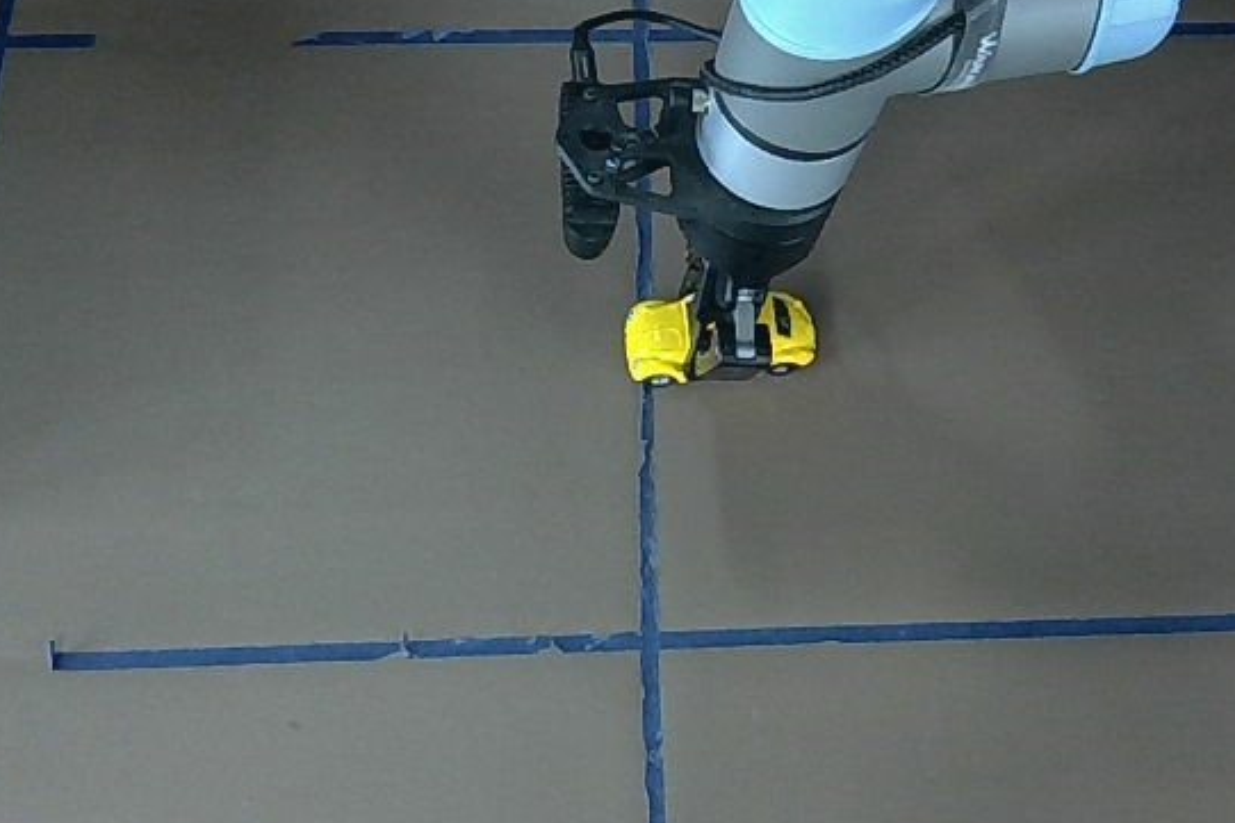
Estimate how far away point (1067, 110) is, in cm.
98.2
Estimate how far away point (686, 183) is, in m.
0.718
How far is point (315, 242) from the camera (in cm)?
92.2
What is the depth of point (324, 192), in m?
0.935
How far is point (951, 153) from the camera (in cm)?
96.9
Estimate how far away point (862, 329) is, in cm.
91.8
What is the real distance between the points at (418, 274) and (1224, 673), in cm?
50.5
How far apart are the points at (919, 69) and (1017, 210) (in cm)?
33.0
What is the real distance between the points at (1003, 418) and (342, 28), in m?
0.479
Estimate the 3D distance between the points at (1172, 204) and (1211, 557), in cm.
23.0
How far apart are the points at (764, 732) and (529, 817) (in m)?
0.126
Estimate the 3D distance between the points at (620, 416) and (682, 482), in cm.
5.3
